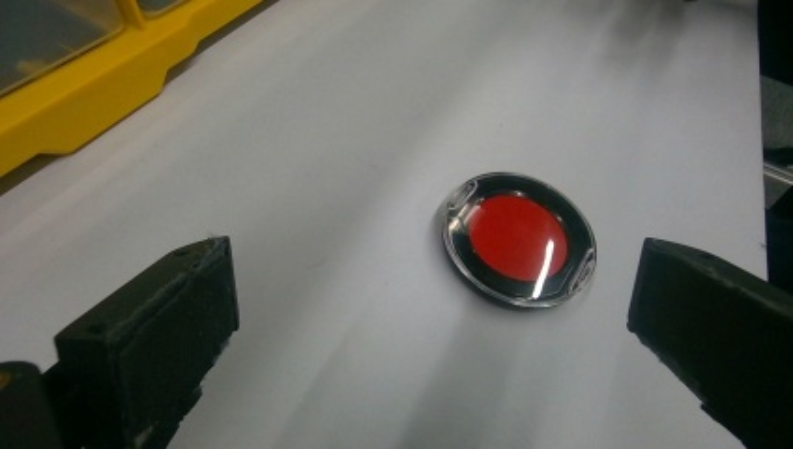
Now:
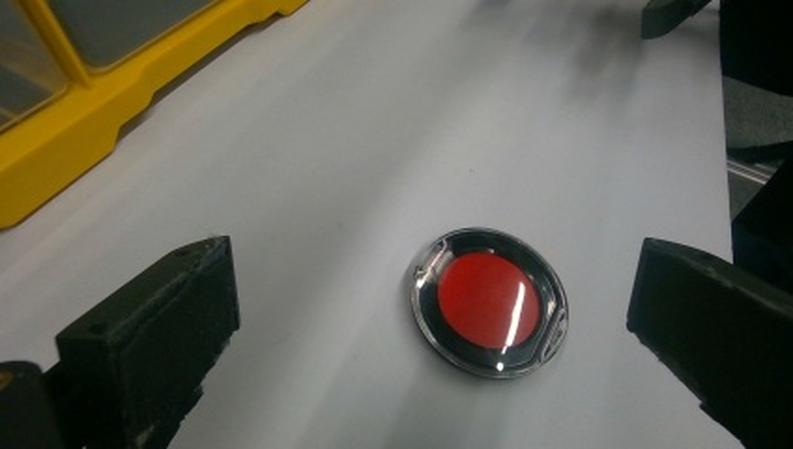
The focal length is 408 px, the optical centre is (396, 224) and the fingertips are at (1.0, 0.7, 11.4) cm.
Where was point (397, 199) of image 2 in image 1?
[429, 145]
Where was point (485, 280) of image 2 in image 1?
[515, 220]
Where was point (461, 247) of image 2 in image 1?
[491, 189]
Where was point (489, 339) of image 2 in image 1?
[520, 272]
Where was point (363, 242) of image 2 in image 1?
[396, 182]
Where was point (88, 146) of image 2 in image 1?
[140, 84]
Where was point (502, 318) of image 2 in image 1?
[532, 254]
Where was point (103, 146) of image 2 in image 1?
[153, 87]
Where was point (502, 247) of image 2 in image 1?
[531, 191]
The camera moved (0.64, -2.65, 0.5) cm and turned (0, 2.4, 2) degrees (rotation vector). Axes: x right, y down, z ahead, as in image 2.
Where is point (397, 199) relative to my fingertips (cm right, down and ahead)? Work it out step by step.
Same point in image 1: (429, 145)
Lens distortion: small
With the camera's turn undone = (429, 145) rotated by (0, -2.4, -2) degrees = (409, 144)
Shift in y = 144 - 199 = -55 px
Pixels from centre = 144 - 224 = -80 px
Depth = (focal length * move down - pixels from centre * move ahead) / shift = (408 * (-2.65) - (-80) * 0.5) / (-55) = (-1081.2 - (-40)) / (-55) = -1041.2 / (-55) = 18.9 cm
Right of the camera = (x - centre x) * depth / focal length = (397 - 396) * 18.9 / 408 = 0.0 cm
Down from the camera = (y - centre y) * depth / focal length = (199 - 224) * 18.9 / 408 = -1.2 cm
Offset = (right, down, depth) - fingertips = (0.0, -1.2, 18.9) - (1.0, 0.7, 11.4) = (-1.0, -1.9, 7.5) cm
Between the fingers? no
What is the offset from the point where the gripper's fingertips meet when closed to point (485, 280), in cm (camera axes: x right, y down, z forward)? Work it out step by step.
Same point in image 1: (515, 220)
Lens distortion: small
With the camera's turn undone = (515, 220) rotated by (0, -2.4, -2) degrees = (496, 216)
Shift in y = 216 - 280 = -64 px
Pixels from centre = 216 - 224 = -8 px
Depth = (focal length * move down - pixels from centre * move ahead) / shift = (408 * (-2.65) - (-8) * 0.5) / (-64) = (-1081.2 - (-4)) / (-64) = -1077.2 / (-64) = 16.8 cm
Right of the camera = (x - centre x) * depth / focal length = (485 - 396) * 16.8 / 408 = 3.7 cm
Down from the camera = (y - centre y) * depth / focal length = (280 - 224) * 16.8 / 408 = 2.3 cm
Offset = (right, down, depth) - fingertips = (3.7, 2.3, 16.8) - (1.0, 0.7, 11.4) = (2.7, 1.6, 5.4) cm
Between the fingers? no
